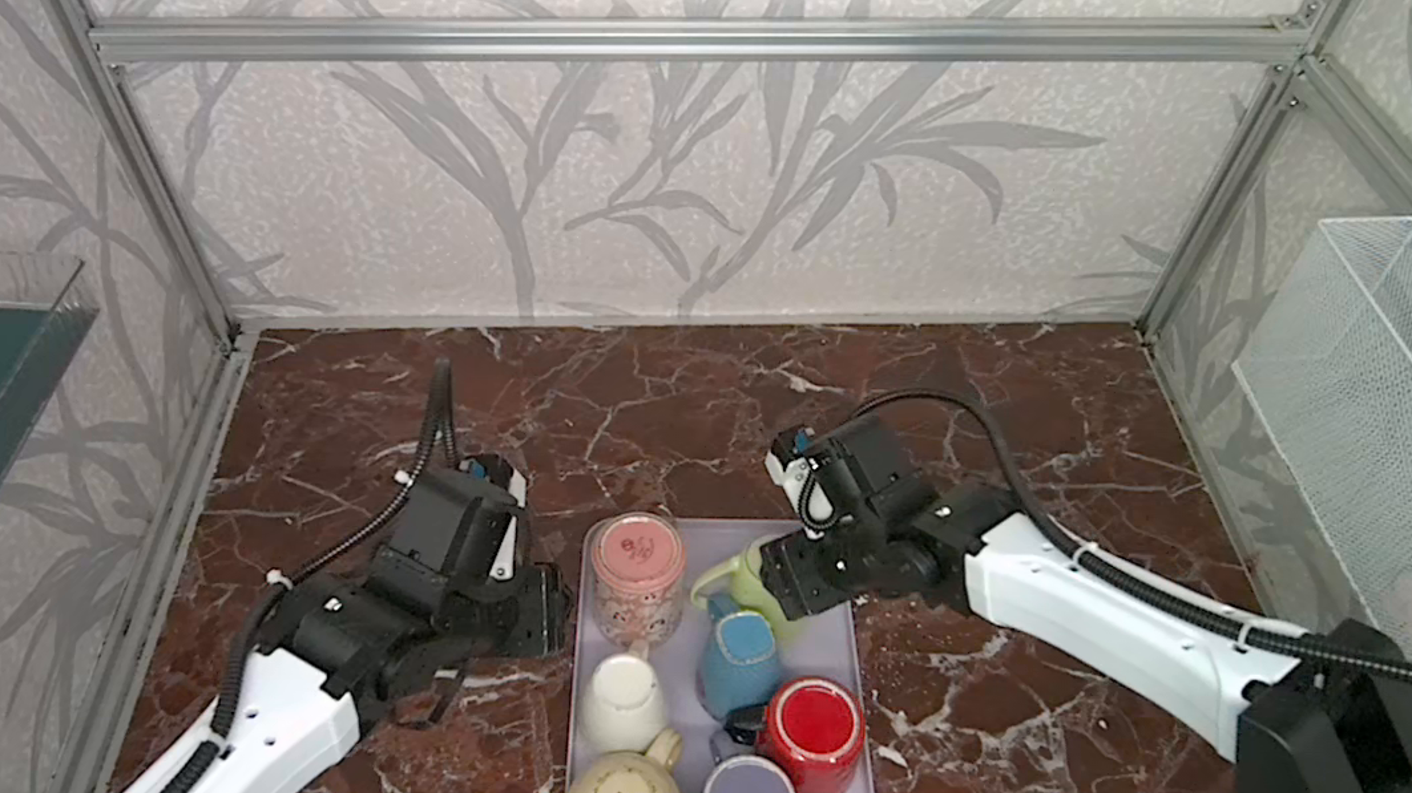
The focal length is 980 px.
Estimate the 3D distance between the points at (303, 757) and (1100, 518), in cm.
87.3
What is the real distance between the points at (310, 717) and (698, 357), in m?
0.781
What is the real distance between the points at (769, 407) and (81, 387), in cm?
74.0
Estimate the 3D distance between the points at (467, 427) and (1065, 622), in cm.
74.0
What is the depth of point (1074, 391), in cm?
117.7
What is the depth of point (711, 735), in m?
0.870
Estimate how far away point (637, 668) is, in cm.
83.8
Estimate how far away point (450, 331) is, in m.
1.246
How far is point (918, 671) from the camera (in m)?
0.948
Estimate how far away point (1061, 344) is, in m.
1.238
